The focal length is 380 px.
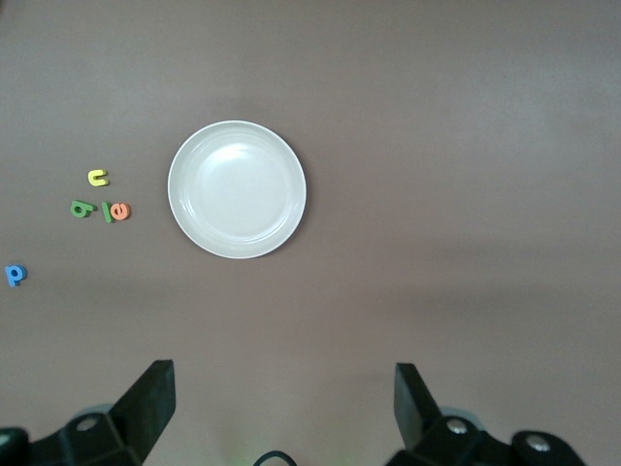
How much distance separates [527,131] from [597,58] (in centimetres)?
13.0

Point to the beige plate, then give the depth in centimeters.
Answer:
(237,189), 55.9 centimeters

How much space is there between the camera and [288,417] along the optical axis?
638 millimetres

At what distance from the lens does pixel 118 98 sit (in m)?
0.538

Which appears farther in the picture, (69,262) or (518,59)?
(69,262)

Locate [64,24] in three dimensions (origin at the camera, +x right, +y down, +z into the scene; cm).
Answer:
(-34.7, -29.3, 52.0)

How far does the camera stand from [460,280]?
0.583 meters

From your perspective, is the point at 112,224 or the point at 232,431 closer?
the point at 112,224

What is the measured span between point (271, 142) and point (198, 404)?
0.453 metres

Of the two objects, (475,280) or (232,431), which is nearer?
(475,280)

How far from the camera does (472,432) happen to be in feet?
0.332

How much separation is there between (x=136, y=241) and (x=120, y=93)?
218mm

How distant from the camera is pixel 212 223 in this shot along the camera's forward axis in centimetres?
57.0

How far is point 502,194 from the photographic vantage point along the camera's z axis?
1.828ft

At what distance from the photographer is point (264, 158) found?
0.548 metres

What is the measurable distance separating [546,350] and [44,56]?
88.2cm

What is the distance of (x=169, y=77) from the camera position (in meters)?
0.532

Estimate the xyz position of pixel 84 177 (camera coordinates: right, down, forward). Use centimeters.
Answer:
(-34.4, -8.7, 56.2)
